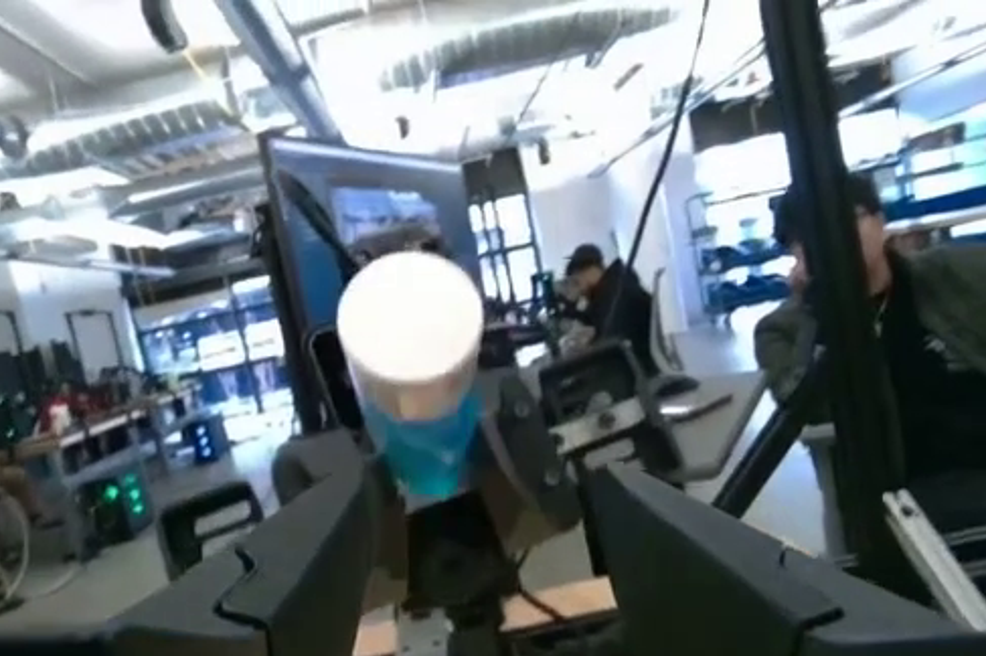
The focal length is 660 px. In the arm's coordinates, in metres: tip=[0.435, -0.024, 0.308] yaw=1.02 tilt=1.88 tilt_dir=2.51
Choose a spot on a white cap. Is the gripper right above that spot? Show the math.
White cap: at (409, 312)
Going straight down, the gripper lands at: (478, 485)
Offset right in the image ~ -0.004 m
Offset up in the image ~ -0.005 m (as if seen from straight overhead; perspective puts the point's pixel above the landing spot)
Image right, in the arm's axes = (cos(yaw), sin(yaw)) = (cos(1.02), sin(1.02)) = (0.523, 0.852)
Image up, in the arm's axes = (-sin(yaw), cos(yaw)) = (-0.852, 0.523)
Move = offset right * image right + offset up * image up = -0.004 * (0.523, 0.852) + (-0.005) * (-0.852, 0.523) = (0.002, -0.006) m
New position = tip + move = (0.435, -0.024) + (0.002, -0.006) = (0.437, -0.030) m
Distance to move = sqrt(0.002**2 + (-0.006)**2) = 0.006 m
Lined up (within 0.02 m)? 0.006 < 0.02, so yes
